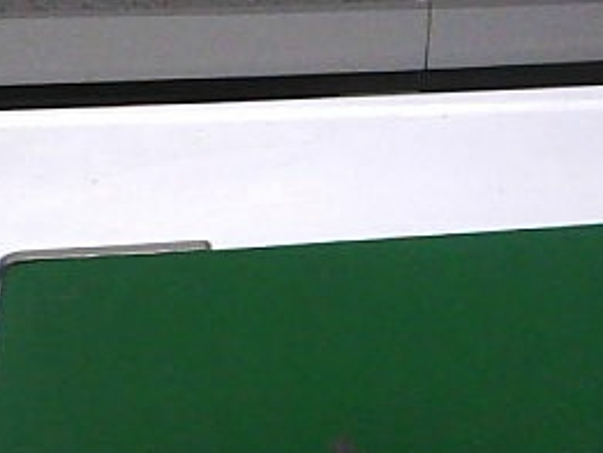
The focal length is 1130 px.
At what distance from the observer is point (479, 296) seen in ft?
1.306

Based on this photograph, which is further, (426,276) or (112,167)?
(112,167)

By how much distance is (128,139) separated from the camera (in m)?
0.581

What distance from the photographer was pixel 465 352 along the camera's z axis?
1.243ft

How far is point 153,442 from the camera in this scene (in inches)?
13.99

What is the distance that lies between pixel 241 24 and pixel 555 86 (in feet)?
0.563

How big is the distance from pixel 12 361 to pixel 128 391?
0.043 metres

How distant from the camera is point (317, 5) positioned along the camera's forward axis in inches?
22.47

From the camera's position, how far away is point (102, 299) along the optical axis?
1.321ft

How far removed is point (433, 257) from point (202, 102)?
23.5 centimetres

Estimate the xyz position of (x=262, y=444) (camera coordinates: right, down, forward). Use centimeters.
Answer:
(-1.2, 6.9, 35.4)

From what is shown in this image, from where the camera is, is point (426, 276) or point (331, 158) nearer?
point (426, 276)

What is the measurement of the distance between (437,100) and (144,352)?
0.272 meters

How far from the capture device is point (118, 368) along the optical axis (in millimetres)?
379

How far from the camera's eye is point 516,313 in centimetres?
39.1

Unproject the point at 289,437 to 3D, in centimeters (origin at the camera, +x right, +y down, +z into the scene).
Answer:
(-0.4, 6.7, 35.5)

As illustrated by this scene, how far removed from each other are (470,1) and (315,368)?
26.6cm

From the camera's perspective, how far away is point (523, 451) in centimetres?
34.9

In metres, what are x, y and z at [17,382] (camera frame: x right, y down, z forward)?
(-0.094, 0.052, 0.376)

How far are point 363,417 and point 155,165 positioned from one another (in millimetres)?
243
